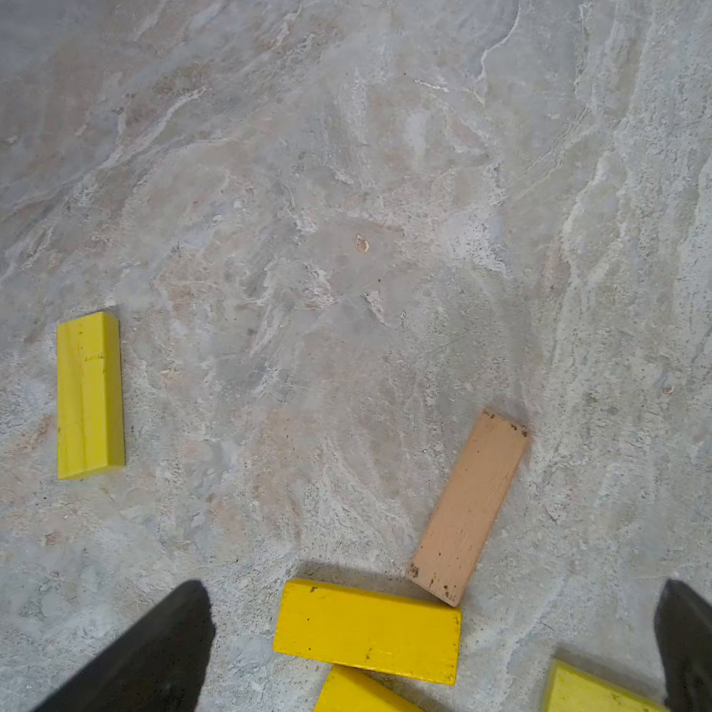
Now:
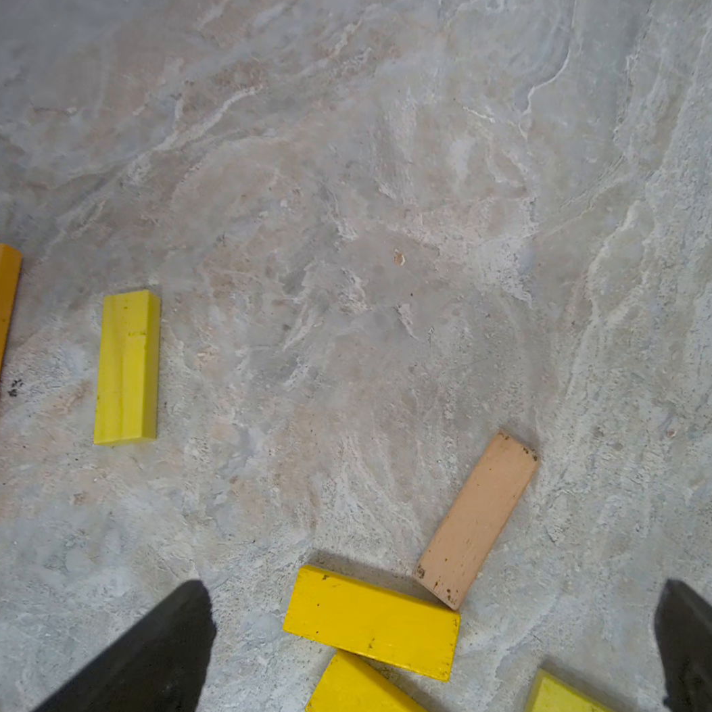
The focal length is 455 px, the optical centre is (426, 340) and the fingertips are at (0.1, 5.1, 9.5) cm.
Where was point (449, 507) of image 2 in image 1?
[439, 497]
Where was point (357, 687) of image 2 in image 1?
[358, 703]
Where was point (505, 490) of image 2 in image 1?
[496, 472]
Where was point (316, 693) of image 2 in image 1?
out of view
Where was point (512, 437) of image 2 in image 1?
[499, 415]
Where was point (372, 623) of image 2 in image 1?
[367, 632]
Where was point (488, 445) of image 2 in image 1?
[474, 427]
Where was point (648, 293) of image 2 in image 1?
[627, 245]
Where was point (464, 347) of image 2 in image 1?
[440, 328]
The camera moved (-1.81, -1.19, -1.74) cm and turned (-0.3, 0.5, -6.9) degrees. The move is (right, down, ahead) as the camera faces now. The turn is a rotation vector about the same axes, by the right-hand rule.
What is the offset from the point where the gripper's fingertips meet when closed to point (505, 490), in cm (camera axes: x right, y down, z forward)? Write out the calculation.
Same point in image 1: (496, 472)
Lens distortion: small
With the camera's turn undone = (496, 472) rotated by (0.3, -0.5, 6.9) degrees = (476, 476)
Disparity in x = 476 − 505 = -29 px
Pixels from centre = 476 − 426 = 50 px
Depth = (focal length × move right − pixels from centre × move ahead) / disparity = (455 × (-1.81) − 50 × (-1.74)) / (-29) = (-823.55 − (-87)) / (-29) = -736.55 / (-29) = 25.4 cm
Right of the camera ≈ 4.4 cm
Down from the camera ≈ 7.8 cm
Offset = (right, down, depth) − fingertips = (4.4, 7.8, 25.4) − (0.1, 5.1, 9.5) = (4.3, 2.7, 15.9) cm
Between the fingers? no
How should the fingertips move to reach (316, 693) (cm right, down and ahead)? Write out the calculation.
Same point in image 1: out of view, so can't triangulate
Estimated depth ≈ 23.6 cm
Right of the camera ≈ -5.7 cm
Down from the camera ≈ 17.0 cm
Offset = (right, down, depth) − fingertips = (-5.7, 17.0, 23.6) − (0.1, 5.1, 9.5) = (-5.8, 11.9, 14.1) cm
Between the fingers? no
